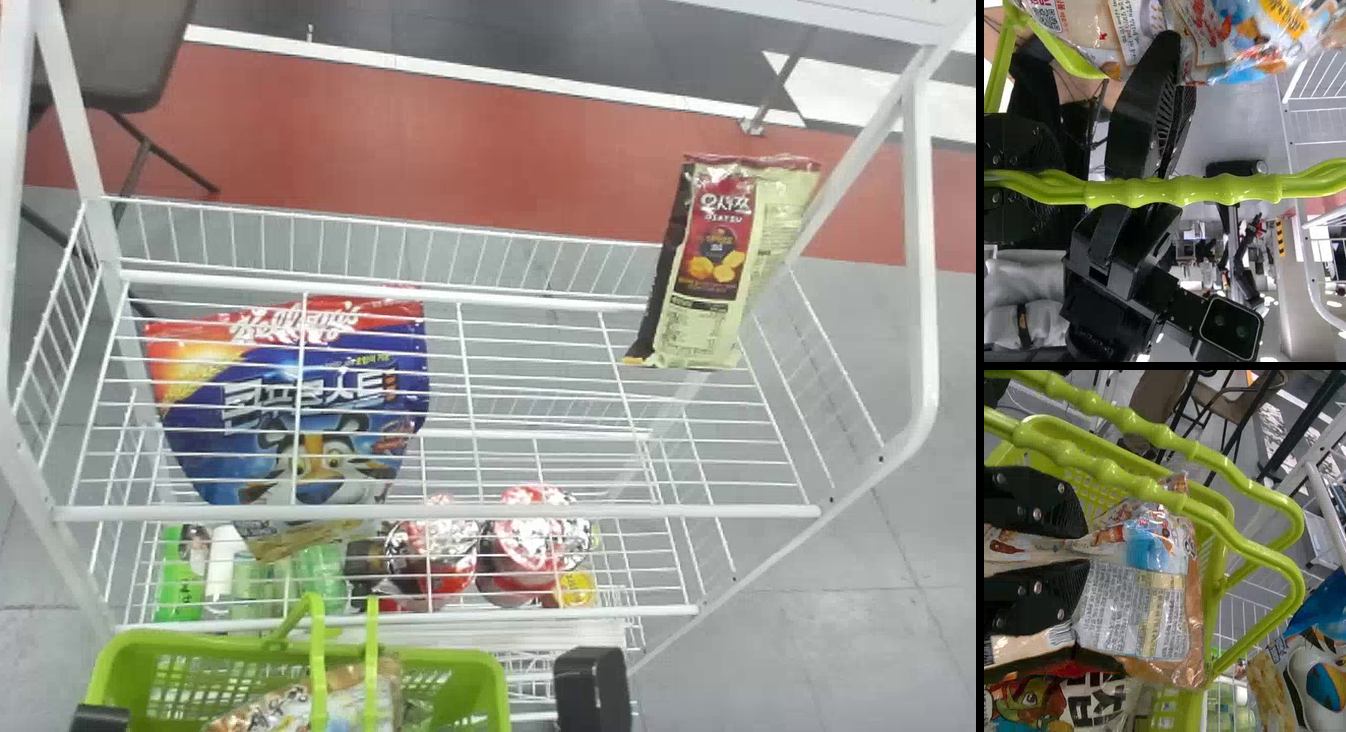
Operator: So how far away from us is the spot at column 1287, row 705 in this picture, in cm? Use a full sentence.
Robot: The z-distance from the camera to the spot at column 1287, row 705 is 37.3 cm.
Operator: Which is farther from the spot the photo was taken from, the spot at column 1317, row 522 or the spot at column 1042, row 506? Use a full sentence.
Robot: Between the spot at column 1317, row 522 and the spot at column 1042, row 506, the object deeper in the scene is the spot at column 1317, row 522.
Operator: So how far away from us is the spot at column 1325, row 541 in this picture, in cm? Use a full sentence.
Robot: The camera is separated from the spot at column 1325, row 541 by 201.9 cm.
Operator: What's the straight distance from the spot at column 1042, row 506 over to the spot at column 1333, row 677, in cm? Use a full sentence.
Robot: The spot at column 1333, row 677 lies at a distance from the spot at column 1042, row 506 of about 36.7 cm.
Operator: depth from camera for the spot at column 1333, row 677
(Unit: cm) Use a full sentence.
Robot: The depth at the spot at column 1333, row 677 is 33.7 cm.
